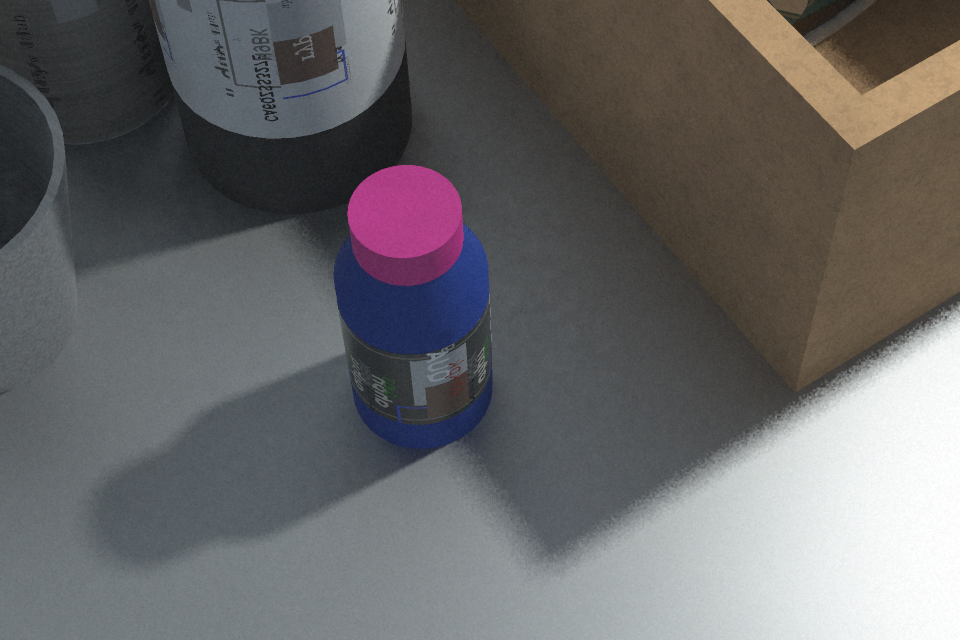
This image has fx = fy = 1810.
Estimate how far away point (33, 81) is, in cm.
57.3
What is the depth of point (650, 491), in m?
0.53
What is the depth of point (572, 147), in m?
0.60
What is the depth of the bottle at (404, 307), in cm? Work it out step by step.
Actual size ≈ 4.1 cm
Opposite edges: (340, 317), (489, 296)
Size in pixels = √((489 − 340)² + (317 − 296)²) = 150 px
Distance from the camera = focal length × actual size ÷ size in pixels = 1810 × 4.1 ÷ 150 = 49.5 cm
